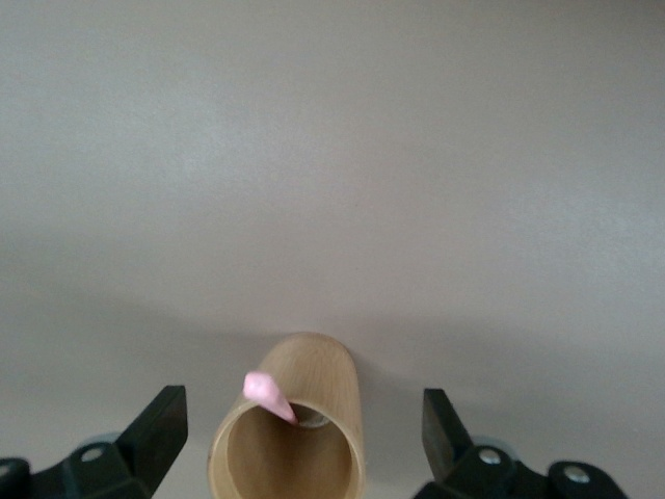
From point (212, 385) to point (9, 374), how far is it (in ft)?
0.552

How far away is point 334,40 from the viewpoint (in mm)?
299

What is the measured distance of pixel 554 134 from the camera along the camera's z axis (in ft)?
0.976

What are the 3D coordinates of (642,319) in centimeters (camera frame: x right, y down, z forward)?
(23.6, 5.3, 30.5)

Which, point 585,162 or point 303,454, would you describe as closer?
point 303,454

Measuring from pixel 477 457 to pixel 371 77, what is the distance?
269mm

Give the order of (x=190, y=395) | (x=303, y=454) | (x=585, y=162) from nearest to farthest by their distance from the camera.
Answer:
(x=303, y=454), (x=585, y=162), (x=190, y=395)

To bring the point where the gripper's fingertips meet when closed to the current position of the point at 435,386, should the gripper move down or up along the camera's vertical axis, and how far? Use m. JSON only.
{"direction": "down", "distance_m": 0.046}

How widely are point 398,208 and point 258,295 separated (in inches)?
5.03

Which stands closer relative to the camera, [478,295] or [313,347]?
[313,347]

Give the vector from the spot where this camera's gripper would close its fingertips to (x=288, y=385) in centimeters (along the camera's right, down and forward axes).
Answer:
(-1.4, 1.0, 4.5)

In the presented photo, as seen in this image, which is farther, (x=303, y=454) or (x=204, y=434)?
(x=204, y=434)

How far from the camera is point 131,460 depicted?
112 mm

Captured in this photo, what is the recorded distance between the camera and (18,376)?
0.326 meters

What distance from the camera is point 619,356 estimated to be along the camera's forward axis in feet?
1.010

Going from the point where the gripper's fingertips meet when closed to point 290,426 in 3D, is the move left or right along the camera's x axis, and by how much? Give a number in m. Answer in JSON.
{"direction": "left", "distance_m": 0.023}

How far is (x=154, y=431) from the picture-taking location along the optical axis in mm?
122

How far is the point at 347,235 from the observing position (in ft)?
1.014

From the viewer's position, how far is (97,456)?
0.103m

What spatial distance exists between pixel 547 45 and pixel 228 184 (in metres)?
0.259

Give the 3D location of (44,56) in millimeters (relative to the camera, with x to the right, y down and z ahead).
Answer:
(-225, -150, 307)

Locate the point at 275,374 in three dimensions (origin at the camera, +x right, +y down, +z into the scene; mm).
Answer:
(-34, 70, 229)

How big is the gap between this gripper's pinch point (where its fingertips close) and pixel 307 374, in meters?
0.064

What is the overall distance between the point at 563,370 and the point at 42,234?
425 millimetres

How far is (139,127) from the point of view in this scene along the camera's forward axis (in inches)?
12.15

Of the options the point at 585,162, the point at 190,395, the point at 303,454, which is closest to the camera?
the point at 303,454

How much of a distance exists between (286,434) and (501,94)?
0.296 metres
